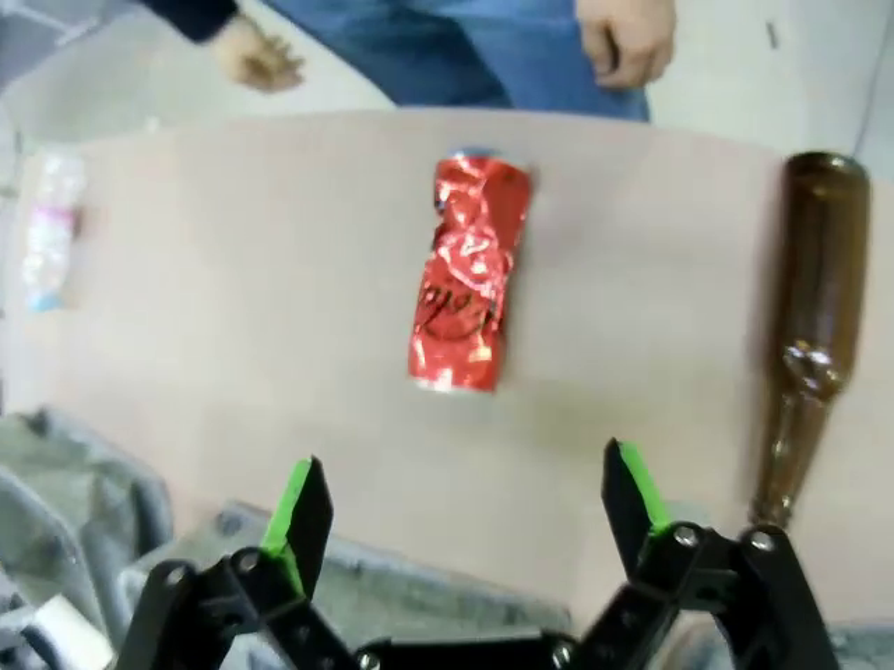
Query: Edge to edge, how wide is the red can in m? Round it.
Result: 0.04 metres
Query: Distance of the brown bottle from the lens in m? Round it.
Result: 0.17 metres
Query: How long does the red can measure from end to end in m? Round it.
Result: 0.10 metres
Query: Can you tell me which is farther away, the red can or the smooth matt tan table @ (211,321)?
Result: the smooth matt tan table
